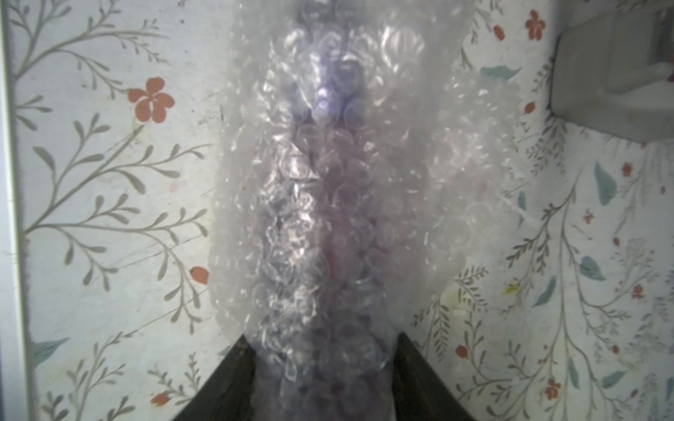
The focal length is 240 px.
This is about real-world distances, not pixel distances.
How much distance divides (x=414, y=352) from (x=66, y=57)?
0.171 meters

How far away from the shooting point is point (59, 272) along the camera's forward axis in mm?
103

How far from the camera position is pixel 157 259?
0.367 ft

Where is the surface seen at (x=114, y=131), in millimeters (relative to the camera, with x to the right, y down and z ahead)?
(-94, -31, 104)

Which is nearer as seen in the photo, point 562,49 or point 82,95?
point 82,95

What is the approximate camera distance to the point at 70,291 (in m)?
0.105

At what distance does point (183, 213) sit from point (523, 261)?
0.216 m

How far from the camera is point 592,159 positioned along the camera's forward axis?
0.568 ft

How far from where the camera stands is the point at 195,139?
0.367ft

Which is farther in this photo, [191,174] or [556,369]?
[556,369]

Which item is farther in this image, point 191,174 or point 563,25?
point 563,25

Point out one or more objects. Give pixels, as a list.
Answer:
- dark purple wine bottle (329, 219)

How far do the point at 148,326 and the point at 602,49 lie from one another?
10.70 inches

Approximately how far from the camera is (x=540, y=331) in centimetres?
17.5

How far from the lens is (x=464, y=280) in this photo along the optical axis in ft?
0.509

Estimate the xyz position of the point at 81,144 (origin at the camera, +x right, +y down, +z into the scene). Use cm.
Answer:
(-10.6, -2.5, 10.2)

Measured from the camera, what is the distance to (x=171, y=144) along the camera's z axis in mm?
110

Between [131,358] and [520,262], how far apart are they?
236mm
